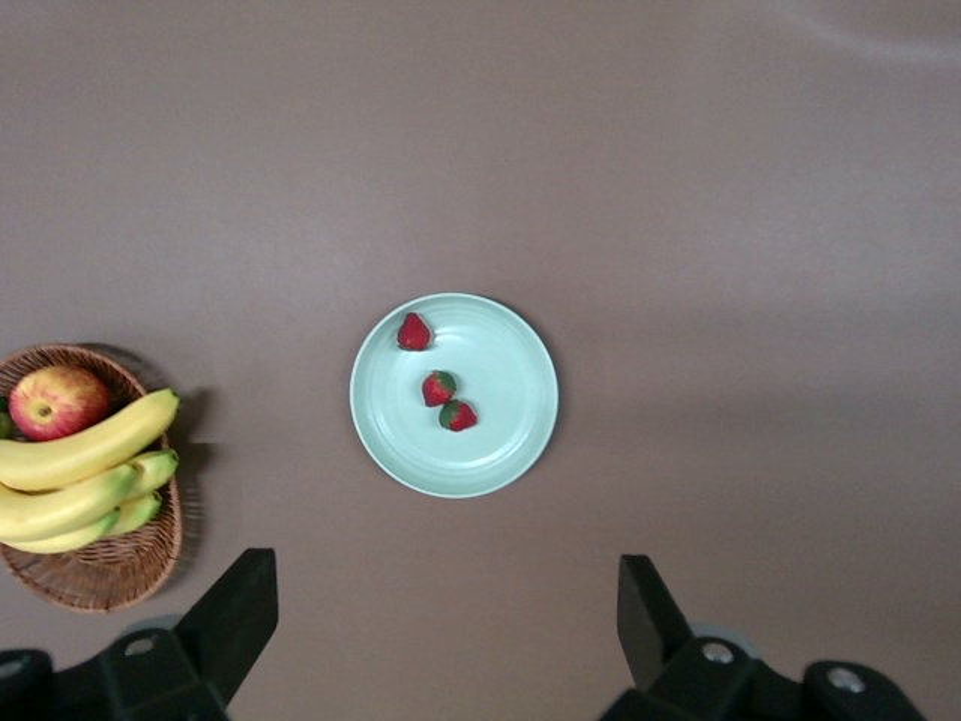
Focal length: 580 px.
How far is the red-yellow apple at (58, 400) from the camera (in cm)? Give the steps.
Physical size ≈ 6.7 cm
Endpoints: (46, 366), (71, 434)
Size in the image = √((71 - 46)² + (434 - 366)²) = 72 px
Distance = focal length × physical size / size in the image = 580 × 6.7 / 72 = 54.0 cm
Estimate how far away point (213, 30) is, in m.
0.55
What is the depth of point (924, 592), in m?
0.58
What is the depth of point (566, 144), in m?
0.55
